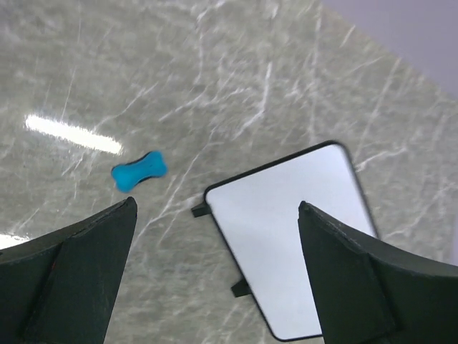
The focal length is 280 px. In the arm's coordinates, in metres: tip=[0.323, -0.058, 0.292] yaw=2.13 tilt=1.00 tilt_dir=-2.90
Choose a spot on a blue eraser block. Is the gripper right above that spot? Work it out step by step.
Blue eraser block: at (150, 166)
Going straight down, the gripper lands at: (140, 193)
Offset right in the picture ≈ 0.010 m
Offset up in the picture ≈ 0.039 m
Picture right, in the arm's axes = (cos(yaw), sin(yaw)) = (cos(2.13), sin(2.13)) = (-0.531, 0.848)
Picture up, in the arm's axes = (-sin(yaw), cos(yaw)) = (-0.848, -0.531)
Move = offset right * picture right + offset up * picture up = 0.010 * (-0.531, 0.848) + 0.039 * (-0.848, -0.531) = (-0.038, -0.012) m
Target = tip + move = (0.323, -0.058) + (-0.038, -0.012) = (0.285, -0.070) m
Length of the move = sqrt((-0.038)^2 + (-0.012)^2) = 0.040 m
Lined up (within 0.02 m)? 0.040 >= 0.02, so no
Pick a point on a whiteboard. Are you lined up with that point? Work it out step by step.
Whiteboard: at (253, 206)
Going straight down, the gripper lands at: (140, 193)
Offset right in the picture ≈ 0.148 m
Offset up in the picture ≈ -0.016 m
Picture right, in the arm's axes = (cos(yaw), sin(yaw)) = (cos(2.13), sin(2.13)) = (-0.531, 0.848)
Picture up, in the arm's axes = (-sin(yaw), cos(yaw)) = (-0.848, -0.531)
Move = offset right * picture right + offset up * picture up = 0.148 * (-0.531, 0.848) + (-0.016) * (-0.848, -0.531) = (-0.065, 0.134) m
Target = tip + move = (0.323, -0.058) + (-0.065, 0.134) = (0.258, 0.076) m
Length of the move = sqrt((-0.065)^2 + 0.134^2) = 0.149 m
Lined up (within 0.02 m)? 0.149 >= 0.02, so no
